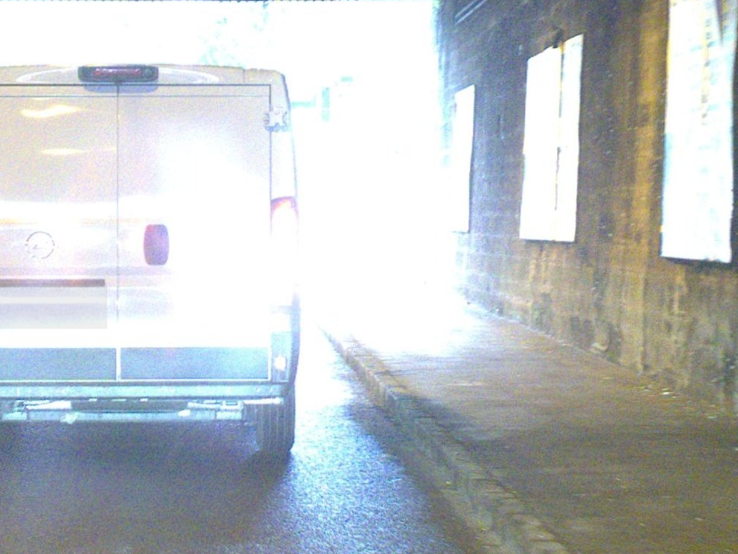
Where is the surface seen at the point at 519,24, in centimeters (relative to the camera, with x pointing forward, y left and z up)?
(2951, -174, 288)

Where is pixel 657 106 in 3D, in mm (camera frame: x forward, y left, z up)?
(19496, -2183, 1289)

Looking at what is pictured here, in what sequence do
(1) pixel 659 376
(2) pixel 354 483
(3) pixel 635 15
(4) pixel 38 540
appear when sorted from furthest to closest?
(3) pixel 635 15
(1) pixel 659 376
(2) pixel 354 483
(4) pixel 38 540

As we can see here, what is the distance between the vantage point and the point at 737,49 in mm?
16297

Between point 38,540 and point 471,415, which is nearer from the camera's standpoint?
point 38,540

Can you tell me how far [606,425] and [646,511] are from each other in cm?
374

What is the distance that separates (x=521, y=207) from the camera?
2831 centimetres

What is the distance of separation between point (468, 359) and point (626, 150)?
219 centimetres

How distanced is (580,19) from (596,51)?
1.28 m

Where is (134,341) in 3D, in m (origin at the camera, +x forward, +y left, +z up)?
(13.59, 1.25, -0.35)

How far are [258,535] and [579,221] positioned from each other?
12548 mm

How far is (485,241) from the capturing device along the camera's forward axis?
3242 cm

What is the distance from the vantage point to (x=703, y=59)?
17.2 m

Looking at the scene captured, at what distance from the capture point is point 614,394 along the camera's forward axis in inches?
669

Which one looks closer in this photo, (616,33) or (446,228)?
(616,33)

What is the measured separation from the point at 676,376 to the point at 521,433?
4.09 meters

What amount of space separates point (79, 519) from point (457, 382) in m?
6.34

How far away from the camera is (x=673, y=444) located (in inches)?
539

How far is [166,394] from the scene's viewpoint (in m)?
13.6

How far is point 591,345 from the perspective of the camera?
21.8 m

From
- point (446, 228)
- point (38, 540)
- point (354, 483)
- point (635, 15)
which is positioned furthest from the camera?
point (446, 228)

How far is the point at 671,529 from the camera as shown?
1046 centimetres

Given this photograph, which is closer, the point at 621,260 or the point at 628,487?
the point at 628,487
